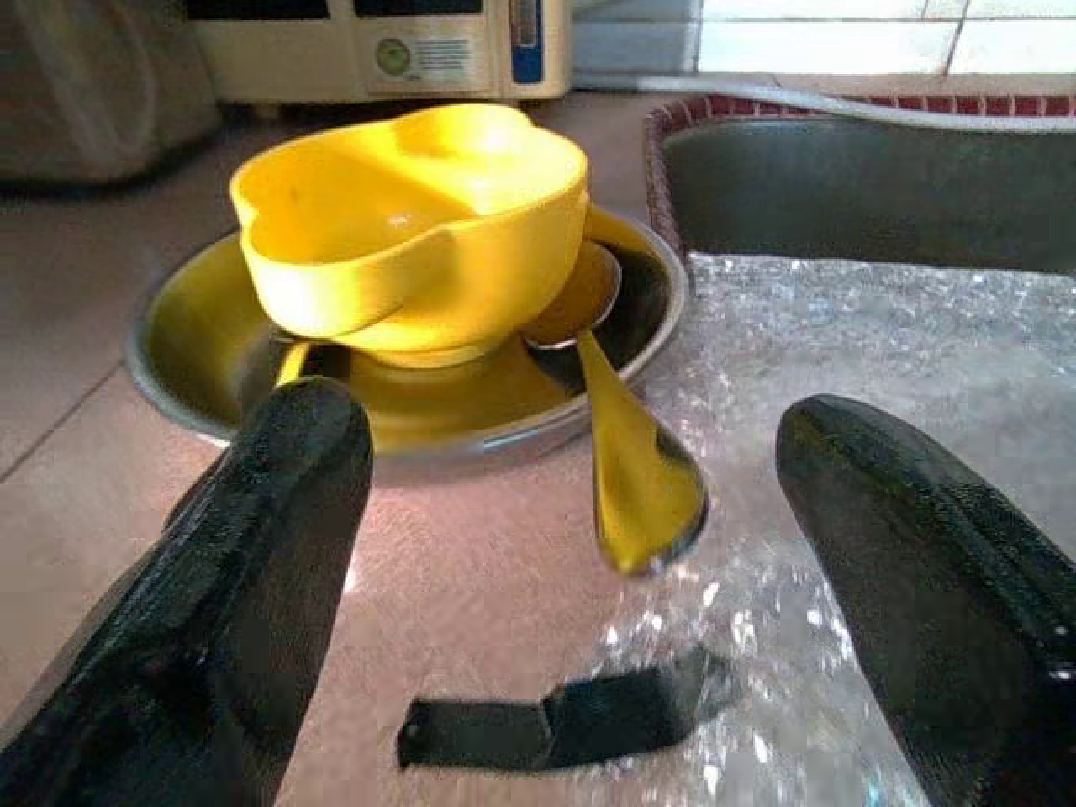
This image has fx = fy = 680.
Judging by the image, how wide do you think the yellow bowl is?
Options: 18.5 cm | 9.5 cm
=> 9.5 cm
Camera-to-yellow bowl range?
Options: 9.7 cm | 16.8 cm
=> 16.8 cm
